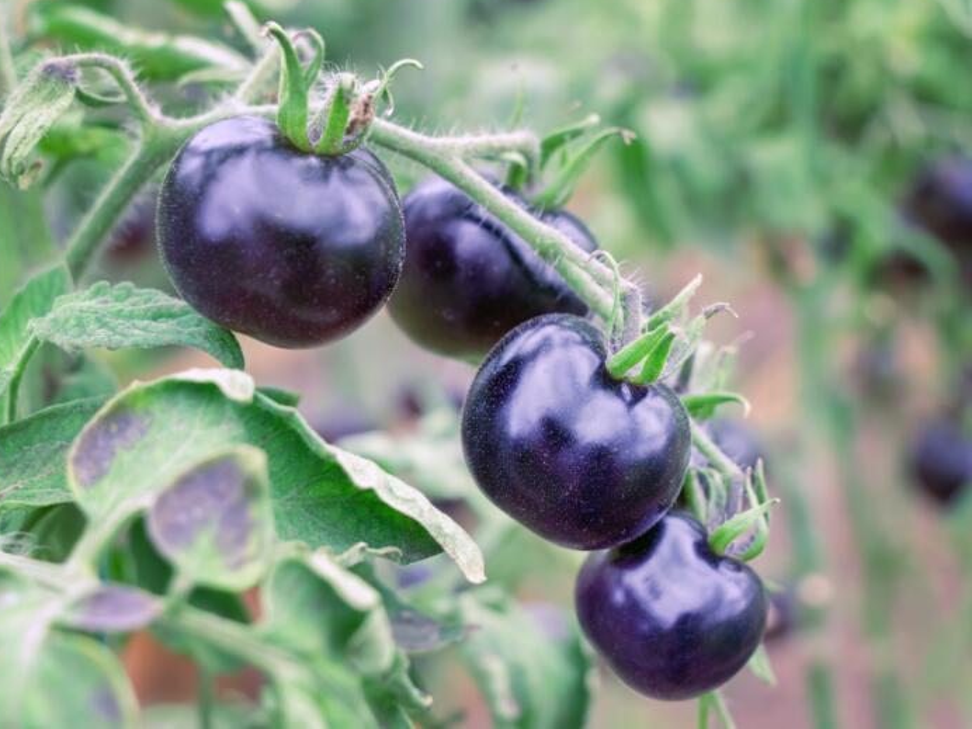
Is the green calyx at pixel (339, 99)'s width under 40 mm?
A) No
B) Yes
Answer:
B)
The tomato cluster: how long?
A) 155 mm
B) 250 mm
Answer:
A)
The tomato cluster is how far from the camera?
A) 389 mm
B) 193 mm
Answer:
A)
How much is the width of the fuzzy hairy stem at pixel (503, 212), in millimeters?
Answer:
5 mm
Need to know how long the pale green leaf at pixel (291, 454) is before moving on.
A) 77 mm
B) 165 mm
C) 17 mm
D) 36 mm
Answer:
A)
Do you know how wide the tomato on vine at pixel (278, 235) is?
A) 81 mm
B) 129 mm
C) 51 mm
D) 32 mm
Answer:
C)
Tell me the distance from the viewpoint to the pale green leaf at pixel (291, 454).
A) 903 mm
B) 580 mm
C) 372 mm
D) 1407 mm
Answer:
C)
